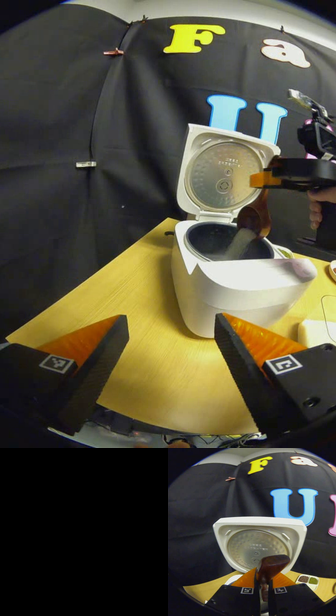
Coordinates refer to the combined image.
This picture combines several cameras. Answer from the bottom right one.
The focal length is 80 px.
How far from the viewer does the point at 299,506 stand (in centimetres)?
35.9

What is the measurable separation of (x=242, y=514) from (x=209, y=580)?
3.601 feet

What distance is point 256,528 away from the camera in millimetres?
168

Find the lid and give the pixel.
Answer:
(257, 547)

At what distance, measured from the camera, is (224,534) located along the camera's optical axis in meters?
0.199

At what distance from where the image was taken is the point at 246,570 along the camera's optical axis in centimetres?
23.7

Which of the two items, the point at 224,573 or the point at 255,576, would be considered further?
the point at 224,573

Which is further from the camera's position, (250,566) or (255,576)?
(250,566)

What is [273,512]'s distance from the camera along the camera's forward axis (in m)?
0.480

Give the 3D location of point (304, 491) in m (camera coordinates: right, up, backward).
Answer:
(0.309, 0.292, -0.308)

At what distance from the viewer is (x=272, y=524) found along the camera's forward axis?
0.146m

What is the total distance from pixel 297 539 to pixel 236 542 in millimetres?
156

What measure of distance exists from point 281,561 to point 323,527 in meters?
0.451

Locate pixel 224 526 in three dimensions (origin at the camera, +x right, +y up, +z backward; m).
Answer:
(-0.069, 0.017, -0.180)

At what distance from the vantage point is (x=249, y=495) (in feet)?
1.726

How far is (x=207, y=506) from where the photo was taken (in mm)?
704

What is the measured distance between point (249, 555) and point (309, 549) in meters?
0.414

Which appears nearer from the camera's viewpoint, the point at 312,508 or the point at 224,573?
the point at 312,508
